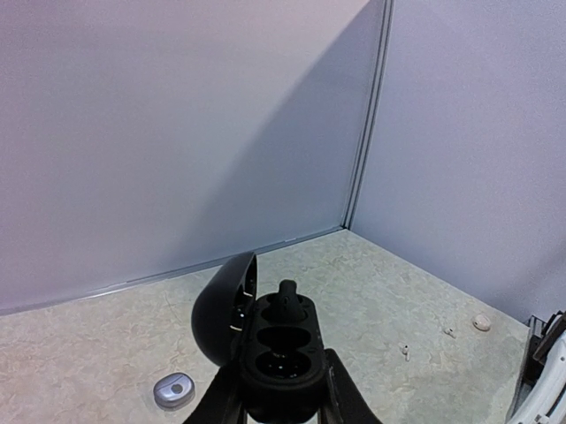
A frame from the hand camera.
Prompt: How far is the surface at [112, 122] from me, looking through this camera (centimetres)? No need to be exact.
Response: approximately 48 cm

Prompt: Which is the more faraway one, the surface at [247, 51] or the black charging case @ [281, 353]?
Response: the surface at [247, 51]

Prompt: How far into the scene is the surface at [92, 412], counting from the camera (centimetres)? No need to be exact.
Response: approximately 30 cm

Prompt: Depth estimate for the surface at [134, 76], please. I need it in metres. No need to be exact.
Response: approximately 0.47 m

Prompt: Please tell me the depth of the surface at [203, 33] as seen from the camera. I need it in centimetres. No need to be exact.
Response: approximately 52 cm

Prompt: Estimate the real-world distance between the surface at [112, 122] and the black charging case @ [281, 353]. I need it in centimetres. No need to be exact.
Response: approximately 54 cm

